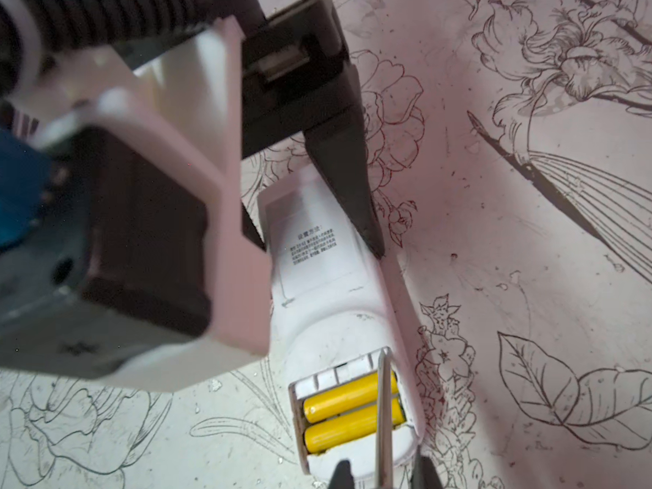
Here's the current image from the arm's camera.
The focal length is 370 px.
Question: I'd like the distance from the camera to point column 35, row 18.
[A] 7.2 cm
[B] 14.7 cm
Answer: A

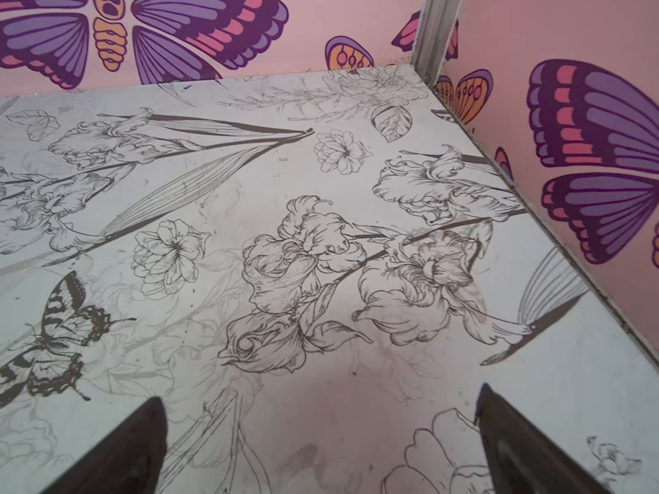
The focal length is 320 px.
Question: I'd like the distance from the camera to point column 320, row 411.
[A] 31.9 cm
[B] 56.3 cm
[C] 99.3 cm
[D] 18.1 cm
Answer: D

